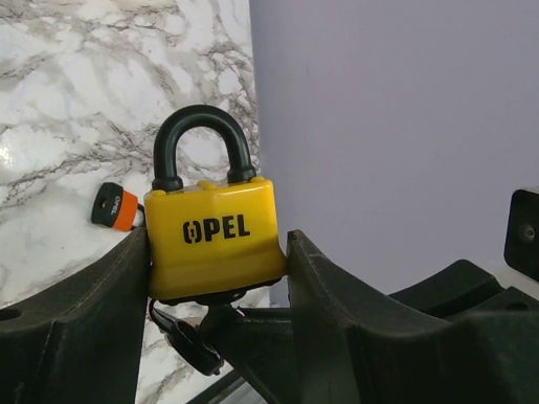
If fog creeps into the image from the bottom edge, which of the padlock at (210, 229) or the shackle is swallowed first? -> The padlock
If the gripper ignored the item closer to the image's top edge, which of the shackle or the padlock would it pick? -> The padlock
